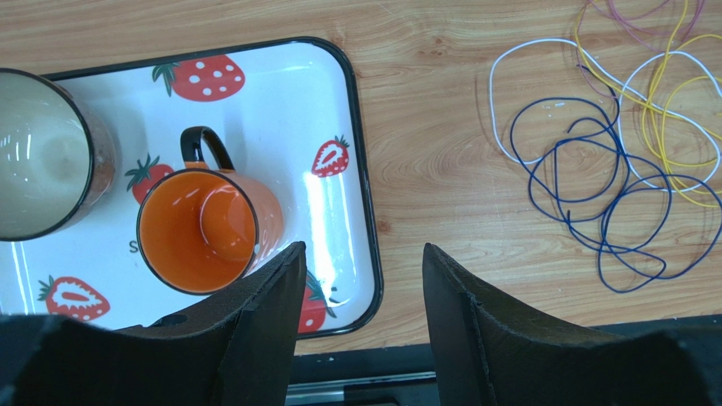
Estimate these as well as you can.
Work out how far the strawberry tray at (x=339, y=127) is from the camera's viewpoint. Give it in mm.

332 mm

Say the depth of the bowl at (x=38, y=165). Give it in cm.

32.2 cm

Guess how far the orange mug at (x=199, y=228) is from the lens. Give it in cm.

33.1 cm

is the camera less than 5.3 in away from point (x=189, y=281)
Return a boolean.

false

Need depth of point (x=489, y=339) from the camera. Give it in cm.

6.9 cm

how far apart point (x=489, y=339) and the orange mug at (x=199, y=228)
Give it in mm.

315 mm

